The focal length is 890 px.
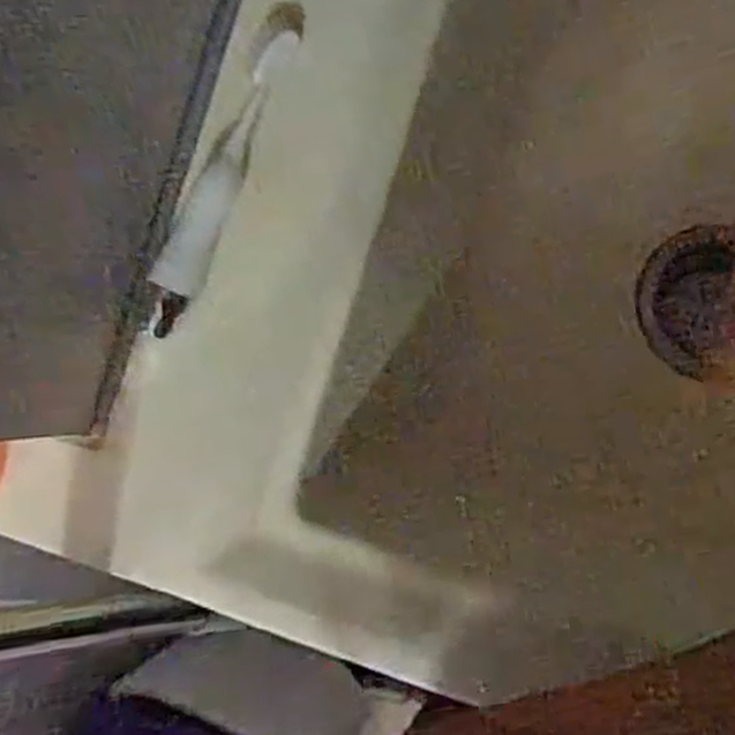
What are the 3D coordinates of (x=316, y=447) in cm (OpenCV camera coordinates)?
(-2.6, 4.1, 46.9)

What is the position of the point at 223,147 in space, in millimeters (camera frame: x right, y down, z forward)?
(-72, -111, 450)

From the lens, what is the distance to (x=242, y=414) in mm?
467

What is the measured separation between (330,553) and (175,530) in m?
0.078

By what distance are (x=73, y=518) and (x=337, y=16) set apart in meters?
0.289

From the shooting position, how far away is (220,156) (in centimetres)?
45.0

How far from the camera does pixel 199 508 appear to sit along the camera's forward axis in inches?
18.21

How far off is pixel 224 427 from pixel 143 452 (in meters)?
0.042

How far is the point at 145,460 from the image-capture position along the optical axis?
18.23 inches

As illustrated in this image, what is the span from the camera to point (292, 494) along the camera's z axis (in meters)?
0.468

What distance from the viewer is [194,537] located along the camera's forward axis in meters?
0.461

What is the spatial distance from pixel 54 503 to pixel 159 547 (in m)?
0.061

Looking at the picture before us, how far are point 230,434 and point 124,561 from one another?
80 millimetres

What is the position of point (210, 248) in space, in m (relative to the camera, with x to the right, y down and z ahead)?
(-0.079, -0.060, 0.455)

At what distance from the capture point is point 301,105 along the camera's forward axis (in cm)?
45.3

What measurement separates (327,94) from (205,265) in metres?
0.108

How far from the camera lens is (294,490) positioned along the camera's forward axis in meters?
0.468

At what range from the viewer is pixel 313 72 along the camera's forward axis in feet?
1.483
